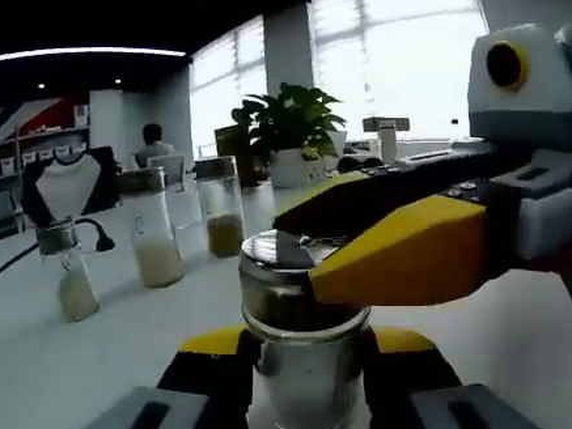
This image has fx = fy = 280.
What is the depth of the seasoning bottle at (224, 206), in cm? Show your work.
True span: about 5.2 cm
Endpoints: (200, 211), (241, 204)
Span in pixels = sqrt((241 - 200)^2 + (211 - 204)^2) = 42 px
Depth = focal length * true span / span in pixels = 280 * 5.2 / 42 = 34.7 cm
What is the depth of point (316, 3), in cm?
238.6
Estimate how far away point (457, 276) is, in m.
0.06
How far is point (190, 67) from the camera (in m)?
3.72
